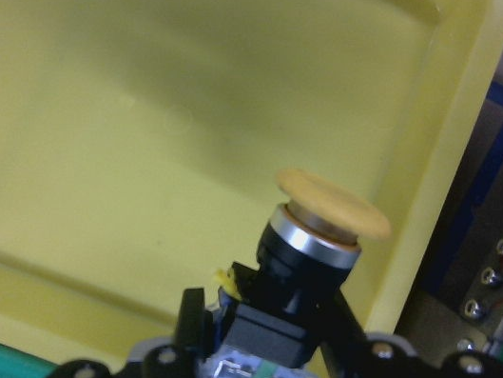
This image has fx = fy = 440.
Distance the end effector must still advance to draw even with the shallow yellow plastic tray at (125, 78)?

87 mm.

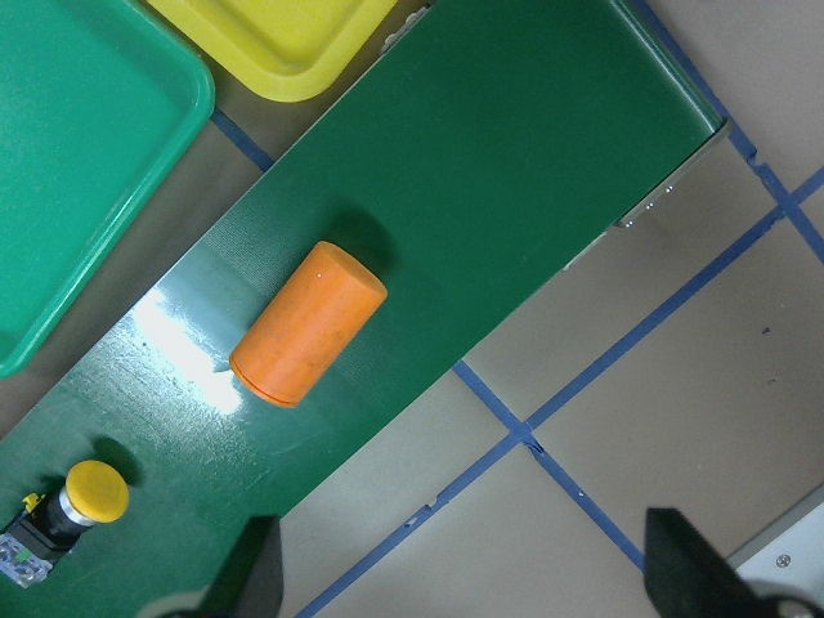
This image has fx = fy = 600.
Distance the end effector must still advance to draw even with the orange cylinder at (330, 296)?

154 mm.

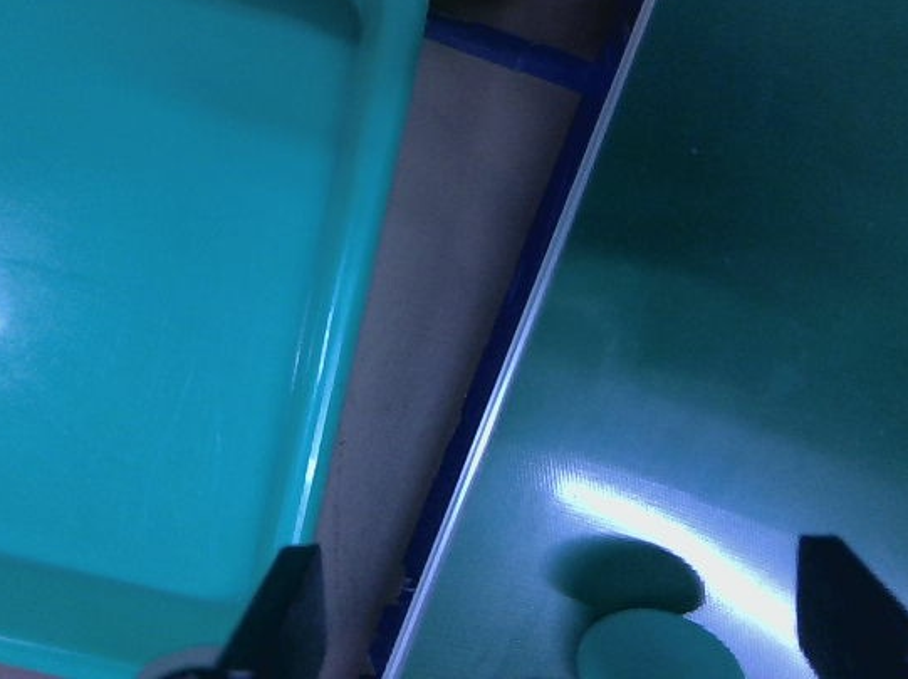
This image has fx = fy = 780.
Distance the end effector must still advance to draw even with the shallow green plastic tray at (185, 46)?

89 mm.

